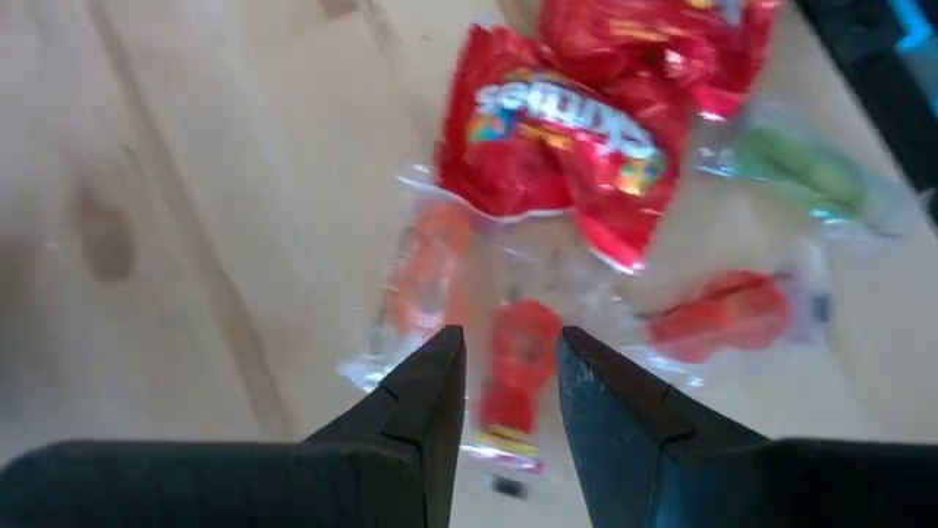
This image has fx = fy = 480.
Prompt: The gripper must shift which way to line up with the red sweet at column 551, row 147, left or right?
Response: Right, I think.

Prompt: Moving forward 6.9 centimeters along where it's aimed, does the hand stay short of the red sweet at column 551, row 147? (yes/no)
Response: No

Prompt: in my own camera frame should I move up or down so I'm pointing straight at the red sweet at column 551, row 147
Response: The gripper should go up.

